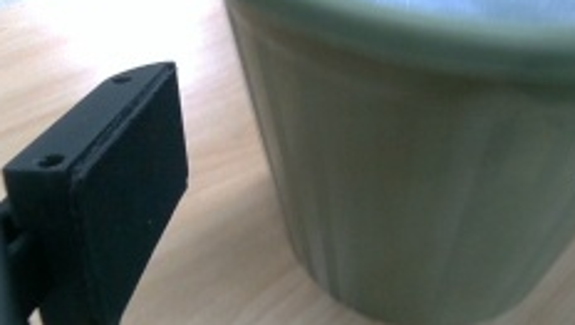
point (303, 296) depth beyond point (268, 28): 0.132 metres
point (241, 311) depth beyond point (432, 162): 0.121 metres
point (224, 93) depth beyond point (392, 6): 0.268 metres
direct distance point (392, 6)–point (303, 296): 0.195 metres
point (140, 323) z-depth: 0.292 metres
